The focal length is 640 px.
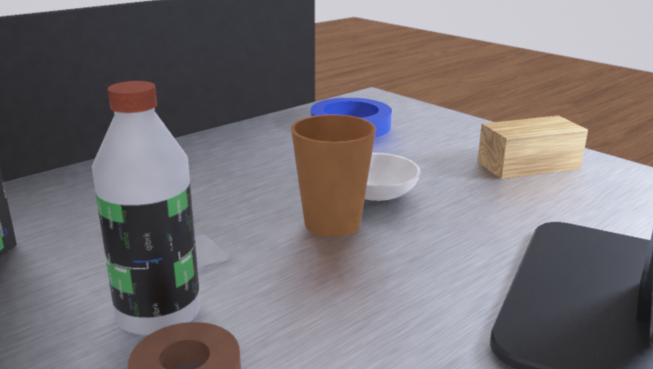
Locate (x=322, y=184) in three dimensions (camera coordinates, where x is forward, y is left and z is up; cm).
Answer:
(56.4, 0.4, 0.0)

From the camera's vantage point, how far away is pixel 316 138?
2.006ft

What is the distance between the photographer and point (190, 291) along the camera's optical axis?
0.465 m

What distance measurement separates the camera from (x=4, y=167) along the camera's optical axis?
848 mm

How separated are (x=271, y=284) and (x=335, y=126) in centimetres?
17.4

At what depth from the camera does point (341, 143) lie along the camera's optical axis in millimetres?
542

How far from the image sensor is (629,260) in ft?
1.766

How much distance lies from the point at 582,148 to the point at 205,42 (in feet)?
1.907

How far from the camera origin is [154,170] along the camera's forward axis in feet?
1.354

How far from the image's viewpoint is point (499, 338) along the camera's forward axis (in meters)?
0.442

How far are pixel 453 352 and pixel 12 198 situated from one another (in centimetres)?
48.0

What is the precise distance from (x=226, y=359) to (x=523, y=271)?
25.5cm

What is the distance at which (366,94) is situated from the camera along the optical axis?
1.015 metres

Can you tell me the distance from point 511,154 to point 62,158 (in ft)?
2.005

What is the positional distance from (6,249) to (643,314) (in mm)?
521

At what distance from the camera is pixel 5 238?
0.557 metres

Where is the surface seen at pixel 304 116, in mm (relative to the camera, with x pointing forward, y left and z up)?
(913, 32, 98)

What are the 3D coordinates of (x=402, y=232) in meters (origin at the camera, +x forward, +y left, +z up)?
(0.601, -0.072, -0.045)
